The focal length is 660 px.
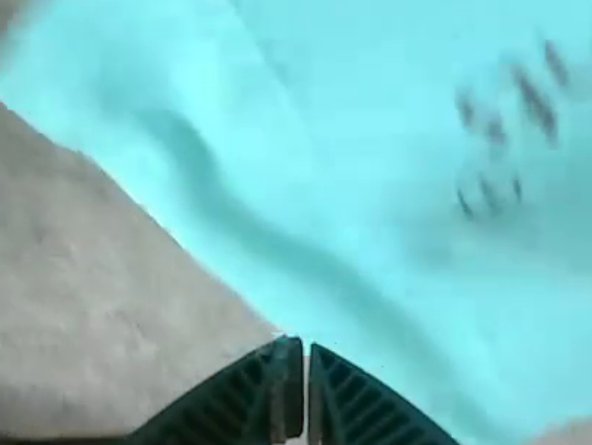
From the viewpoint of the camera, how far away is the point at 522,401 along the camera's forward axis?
0.198 metres

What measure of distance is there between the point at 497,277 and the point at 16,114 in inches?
5.05

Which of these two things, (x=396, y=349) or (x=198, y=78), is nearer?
(x=198, y=78)

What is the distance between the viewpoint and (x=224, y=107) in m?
0.158

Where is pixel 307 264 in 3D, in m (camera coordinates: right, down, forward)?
(0.003, 0.011, 0.181)

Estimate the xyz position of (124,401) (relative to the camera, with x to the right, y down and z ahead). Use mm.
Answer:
(-60, 63, 234)

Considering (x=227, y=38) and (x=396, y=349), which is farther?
(x=396, y=349)

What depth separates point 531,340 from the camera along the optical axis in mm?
182

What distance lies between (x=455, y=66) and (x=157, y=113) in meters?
0.071

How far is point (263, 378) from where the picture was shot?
12.0 cm

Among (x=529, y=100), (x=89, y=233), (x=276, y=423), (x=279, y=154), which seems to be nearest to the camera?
(x=276, y=423)

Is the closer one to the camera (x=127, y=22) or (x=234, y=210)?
(x=127, y=22)

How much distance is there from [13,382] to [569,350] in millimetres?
186

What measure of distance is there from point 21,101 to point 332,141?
76mm

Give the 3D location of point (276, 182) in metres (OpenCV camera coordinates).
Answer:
(-0.005, -0.010, 0.167)

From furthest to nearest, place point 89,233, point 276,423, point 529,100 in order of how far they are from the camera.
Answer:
point 89,233 → point 529,100 → point 276,423

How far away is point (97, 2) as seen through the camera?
0.148 m

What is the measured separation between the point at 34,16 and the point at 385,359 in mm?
129

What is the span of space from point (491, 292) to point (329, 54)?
3.05 inches

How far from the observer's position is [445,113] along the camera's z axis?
0.148 m

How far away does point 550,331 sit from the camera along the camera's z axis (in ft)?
0.587

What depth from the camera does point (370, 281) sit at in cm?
18.0

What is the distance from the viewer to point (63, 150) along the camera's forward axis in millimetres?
173
